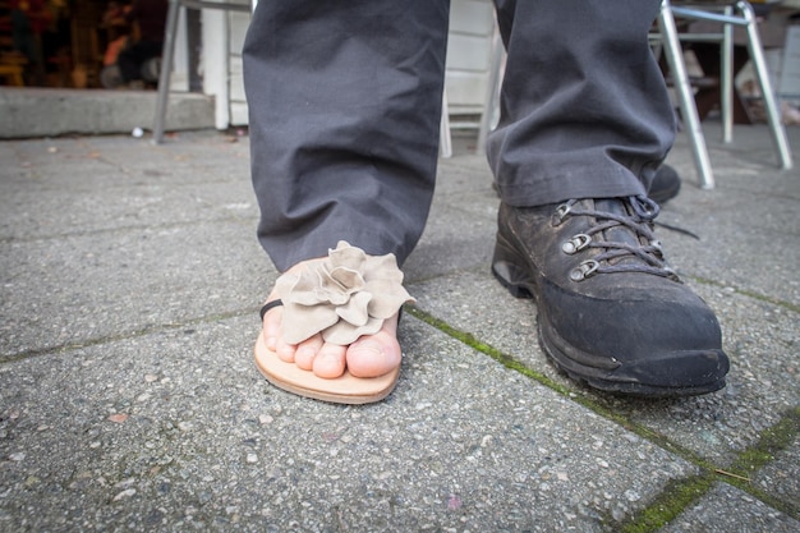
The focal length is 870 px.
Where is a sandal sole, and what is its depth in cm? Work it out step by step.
Pixel: (321, 385)
Edges: (256, 366), (389, 394)
Apparent size = sqrt((389 - 256)^2 + (394 - 366)^2) = 136 px
Actual size ≈ 8.9 cm
Distance from the camera = focal length * actual size / apparent size = 870 * 8.9 / 136 = 56.9 cm
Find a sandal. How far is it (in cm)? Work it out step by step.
Pixel: (338, 318)
Edges: (299, 394), (366, 254)
Apparent size = sqrt((366 - 299)^2 + (394 - 254)^2) = 155 px
Actual size ≈ 10.6 cm
Distance from the camera = focal length * actual size / apparent size = 870 * 10.6 / 155 = 59.5 cm
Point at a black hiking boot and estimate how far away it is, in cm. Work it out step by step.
Pixel: (610, 297)
Edges: (502, 205), (709, 391)
Apparent size = sqrt((709 - 502)^2 + (391 - 205)^2) = 278 px
Actual size ≈ 19.6 cm
Distance from the camera = focal length * actual size / apparent size = 870 * 19.6 / 278 = 61.3 cm
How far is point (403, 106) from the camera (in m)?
0.698
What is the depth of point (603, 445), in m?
0.544
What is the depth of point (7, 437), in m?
0.527
